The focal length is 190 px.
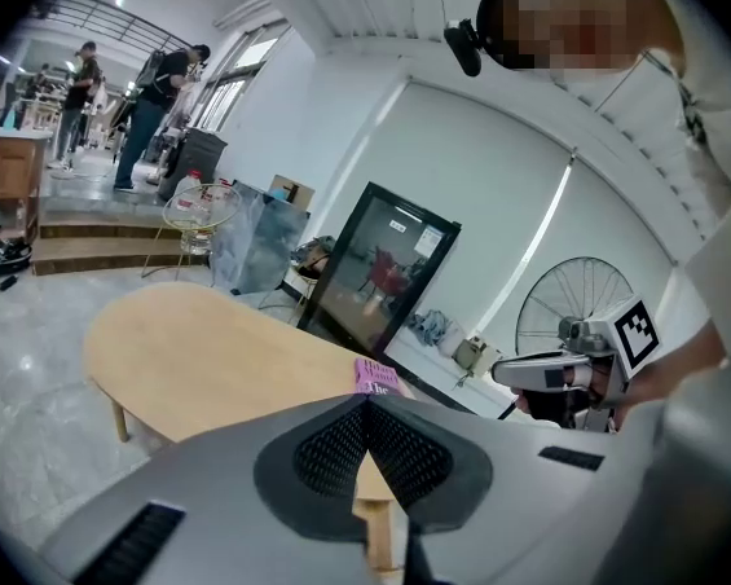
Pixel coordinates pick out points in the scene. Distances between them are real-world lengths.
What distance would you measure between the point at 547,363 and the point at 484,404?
163.7 centimetres

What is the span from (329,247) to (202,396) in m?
1.238

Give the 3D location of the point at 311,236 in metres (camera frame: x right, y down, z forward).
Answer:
(-0.512, -0.531, 1.771)

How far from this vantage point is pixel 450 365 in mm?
1415

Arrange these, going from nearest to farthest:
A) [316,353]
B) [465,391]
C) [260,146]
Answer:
[316,353]
[465,391]
[260,146]

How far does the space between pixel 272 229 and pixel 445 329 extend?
5.167 feet

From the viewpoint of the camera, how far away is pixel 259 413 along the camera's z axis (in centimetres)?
35.5

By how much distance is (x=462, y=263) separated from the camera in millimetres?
1506

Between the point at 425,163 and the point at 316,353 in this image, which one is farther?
the point at 425,163

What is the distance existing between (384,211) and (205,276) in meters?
1.596

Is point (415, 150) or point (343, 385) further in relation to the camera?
point (415, 150)

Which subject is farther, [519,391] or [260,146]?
[260,146]

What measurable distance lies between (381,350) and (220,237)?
159.3 centimetres

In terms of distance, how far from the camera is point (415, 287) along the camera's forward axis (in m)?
0.714

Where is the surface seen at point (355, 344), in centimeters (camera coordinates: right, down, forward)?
(-4.8, 23.8, 86.3)

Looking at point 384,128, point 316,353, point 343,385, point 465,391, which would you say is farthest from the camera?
point 384,128

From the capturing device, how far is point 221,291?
1.366 metres

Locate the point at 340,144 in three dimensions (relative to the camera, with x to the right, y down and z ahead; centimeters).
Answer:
(-23.2, -135.9, 153.9)

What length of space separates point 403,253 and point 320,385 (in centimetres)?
52.6

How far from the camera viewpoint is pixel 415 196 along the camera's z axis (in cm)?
156.5

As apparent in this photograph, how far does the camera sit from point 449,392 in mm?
1430

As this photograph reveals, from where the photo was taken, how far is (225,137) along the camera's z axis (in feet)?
6.918

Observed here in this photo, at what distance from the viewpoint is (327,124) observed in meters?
1.558
